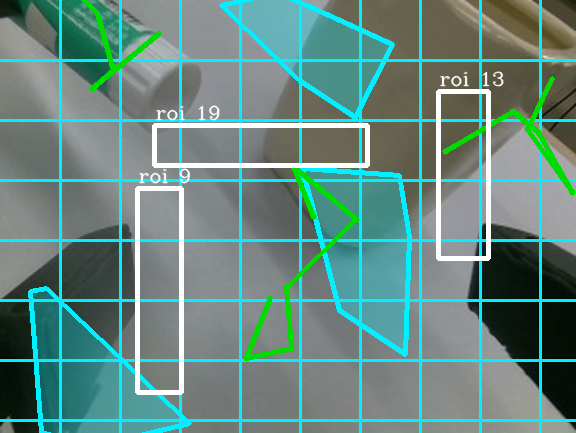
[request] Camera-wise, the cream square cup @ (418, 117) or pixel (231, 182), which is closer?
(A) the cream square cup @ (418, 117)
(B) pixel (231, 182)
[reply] A
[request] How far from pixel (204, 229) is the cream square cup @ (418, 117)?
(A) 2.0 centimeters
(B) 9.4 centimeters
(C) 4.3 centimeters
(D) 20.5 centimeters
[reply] B
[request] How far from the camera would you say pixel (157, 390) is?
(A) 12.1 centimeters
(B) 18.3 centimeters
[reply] A
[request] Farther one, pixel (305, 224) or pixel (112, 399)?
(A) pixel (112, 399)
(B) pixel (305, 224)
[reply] B
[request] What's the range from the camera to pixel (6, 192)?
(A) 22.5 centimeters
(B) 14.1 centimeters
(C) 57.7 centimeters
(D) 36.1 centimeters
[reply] B
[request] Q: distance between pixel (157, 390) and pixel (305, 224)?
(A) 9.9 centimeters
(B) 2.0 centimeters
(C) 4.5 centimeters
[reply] A
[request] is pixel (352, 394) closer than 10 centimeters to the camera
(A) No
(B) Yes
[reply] A
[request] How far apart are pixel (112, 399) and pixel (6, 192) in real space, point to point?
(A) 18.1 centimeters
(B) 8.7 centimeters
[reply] B
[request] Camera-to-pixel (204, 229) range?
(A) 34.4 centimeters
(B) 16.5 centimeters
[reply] B
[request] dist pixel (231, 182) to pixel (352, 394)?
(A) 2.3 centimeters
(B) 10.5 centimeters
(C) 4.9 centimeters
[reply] B
